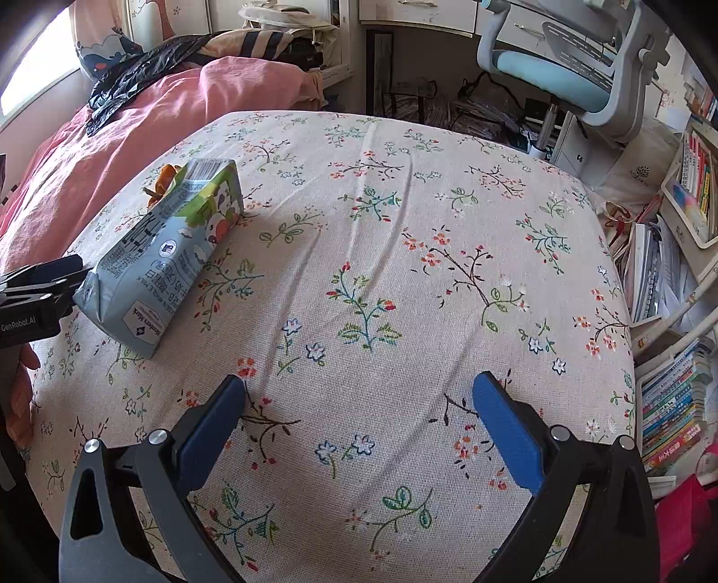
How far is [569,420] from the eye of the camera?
3.69 inches

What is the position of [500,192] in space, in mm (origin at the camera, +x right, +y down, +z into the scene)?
(113, -87, 188)

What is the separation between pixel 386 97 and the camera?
1.005 metres

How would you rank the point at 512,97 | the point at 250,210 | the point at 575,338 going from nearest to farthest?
the point at 575,338
the point at 250,210
the point at 512,97

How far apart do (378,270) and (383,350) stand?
0.045m

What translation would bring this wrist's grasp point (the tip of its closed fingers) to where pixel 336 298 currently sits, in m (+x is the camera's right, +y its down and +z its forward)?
(-0.012, -0.038, 0.008)

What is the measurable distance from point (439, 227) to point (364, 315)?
79 mm

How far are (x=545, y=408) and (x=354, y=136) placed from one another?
0.273 meters

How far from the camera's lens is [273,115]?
0.926 feet

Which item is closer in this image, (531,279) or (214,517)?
(214,517)

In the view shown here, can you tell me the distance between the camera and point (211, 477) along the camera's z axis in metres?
0.087

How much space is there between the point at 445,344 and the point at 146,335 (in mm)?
146

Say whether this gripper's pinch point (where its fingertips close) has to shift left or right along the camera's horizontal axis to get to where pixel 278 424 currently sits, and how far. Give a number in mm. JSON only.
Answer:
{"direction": "left", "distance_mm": 34}

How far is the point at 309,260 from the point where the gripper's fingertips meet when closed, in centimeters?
6.9

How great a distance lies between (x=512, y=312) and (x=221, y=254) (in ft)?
0.566

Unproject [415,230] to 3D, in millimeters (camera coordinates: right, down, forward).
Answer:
(35, -44, 164)

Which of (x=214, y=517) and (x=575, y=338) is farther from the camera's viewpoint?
(x=575, y=338)

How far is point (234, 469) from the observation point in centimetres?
9.0

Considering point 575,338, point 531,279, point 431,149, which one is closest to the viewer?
point 575,338

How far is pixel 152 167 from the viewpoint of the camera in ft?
0.774

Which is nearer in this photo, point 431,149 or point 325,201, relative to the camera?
point 325,201

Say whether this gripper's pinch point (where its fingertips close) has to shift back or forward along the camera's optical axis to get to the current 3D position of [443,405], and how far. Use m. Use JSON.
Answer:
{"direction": "back", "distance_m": 0.023}

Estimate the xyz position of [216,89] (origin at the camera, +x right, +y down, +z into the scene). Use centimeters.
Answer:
(-24.9, -37.0, 32.5)

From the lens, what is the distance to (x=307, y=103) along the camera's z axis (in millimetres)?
521

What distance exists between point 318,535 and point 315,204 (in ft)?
0.614

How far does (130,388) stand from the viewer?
0.345 ft

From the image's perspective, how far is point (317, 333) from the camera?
0.126 meters
